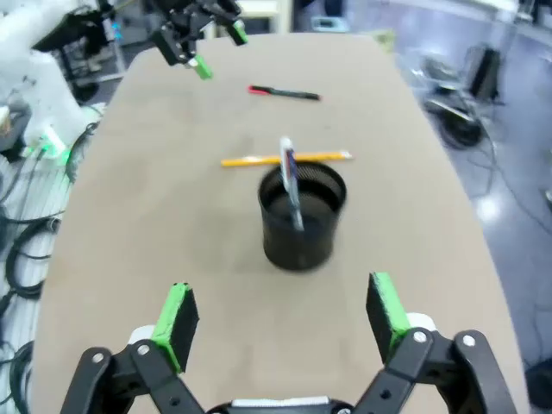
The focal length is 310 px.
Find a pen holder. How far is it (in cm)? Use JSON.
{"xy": [294, 249], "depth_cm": 30.3}
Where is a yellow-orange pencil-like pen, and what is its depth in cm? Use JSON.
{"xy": [336, 155], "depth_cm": 43.4}
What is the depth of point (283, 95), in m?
0.523
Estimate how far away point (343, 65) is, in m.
0.590
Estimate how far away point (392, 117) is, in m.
0.492
